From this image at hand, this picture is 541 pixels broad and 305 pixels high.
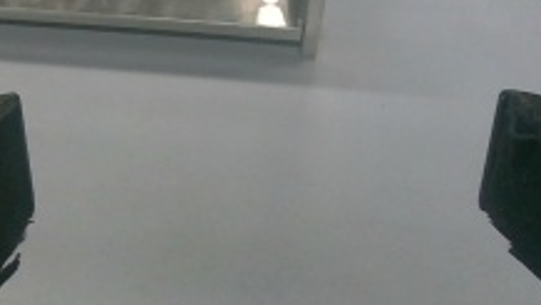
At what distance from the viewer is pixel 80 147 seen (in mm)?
182

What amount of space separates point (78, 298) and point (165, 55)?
10.1 centimetres

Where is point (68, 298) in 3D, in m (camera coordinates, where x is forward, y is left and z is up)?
(0.151, 0.058, -0.042)

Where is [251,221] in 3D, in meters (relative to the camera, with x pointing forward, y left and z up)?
(0.170, 0.006, -0.022)

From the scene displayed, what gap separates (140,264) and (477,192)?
4.34 inches

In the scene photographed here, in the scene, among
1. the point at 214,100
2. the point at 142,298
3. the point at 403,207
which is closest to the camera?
the point at 142,298

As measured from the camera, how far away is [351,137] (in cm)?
19.2

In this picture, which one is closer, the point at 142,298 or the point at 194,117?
the point at 142,298

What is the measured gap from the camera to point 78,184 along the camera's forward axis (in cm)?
17.3

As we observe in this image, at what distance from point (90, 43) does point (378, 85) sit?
0.115 m

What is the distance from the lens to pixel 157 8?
20.4 centimetres

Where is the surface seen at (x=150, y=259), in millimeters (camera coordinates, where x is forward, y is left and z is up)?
(160, 36, -32)

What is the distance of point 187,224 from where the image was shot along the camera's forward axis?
0.168 metres

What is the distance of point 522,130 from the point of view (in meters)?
0.089

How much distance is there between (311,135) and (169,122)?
5.0cm

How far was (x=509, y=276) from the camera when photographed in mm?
166

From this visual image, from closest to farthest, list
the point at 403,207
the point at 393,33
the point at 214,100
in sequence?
1. the point at 403,207
2. the point at 214,100
3. the point at 393,33

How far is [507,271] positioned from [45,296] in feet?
0.441

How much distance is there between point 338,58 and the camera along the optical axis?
0.216 m

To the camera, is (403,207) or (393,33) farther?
(393,33)

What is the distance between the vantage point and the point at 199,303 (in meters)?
0.154

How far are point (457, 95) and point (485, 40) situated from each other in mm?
36

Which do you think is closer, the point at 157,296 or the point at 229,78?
the point at 157,296
